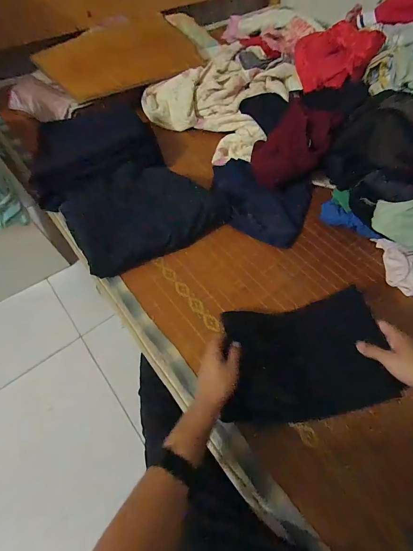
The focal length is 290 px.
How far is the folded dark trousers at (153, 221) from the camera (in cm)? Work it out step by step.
Opposite edges: (87, 263), (217, 196)
Physical size ≈ 40.5 cm
Size in pixels = √((217 − 87)² + (263 − 196)²) = 146 px
Distance from the camera = focal length × physical size / size in pixels = 290 × 40.5 / 146 = 80.4 cm
